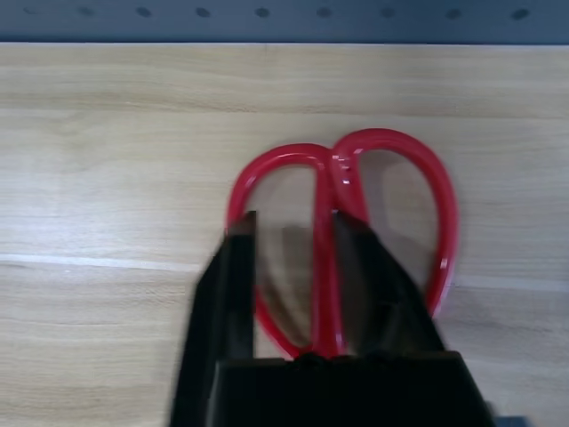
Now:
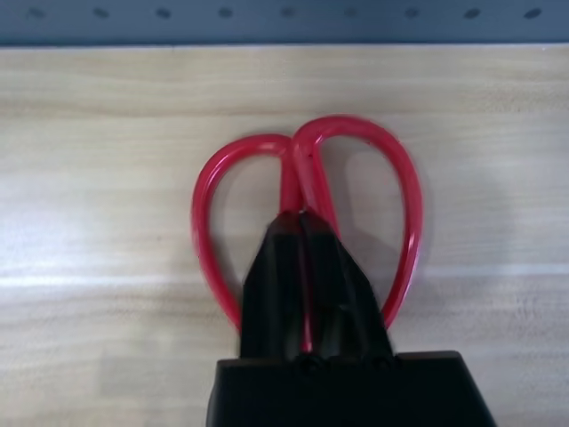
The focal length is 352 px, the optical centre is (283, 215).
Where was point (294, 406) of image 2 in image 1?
on the gripper
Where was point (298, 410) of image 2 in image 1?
on the gripper
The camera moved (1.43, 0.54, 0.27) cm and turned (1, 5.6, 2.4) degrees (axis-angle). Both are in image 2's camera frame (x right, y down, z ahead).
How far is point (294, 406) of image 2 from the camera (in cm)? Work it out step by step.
In image 1: it moves with the camera, so can't triangulate
Depth ≈ 5.6 cm
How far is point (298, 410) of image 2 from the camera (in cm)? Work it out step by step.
In image 1: it moves with the camera, so can't triangulate
Depth ≈ 5.6 cm
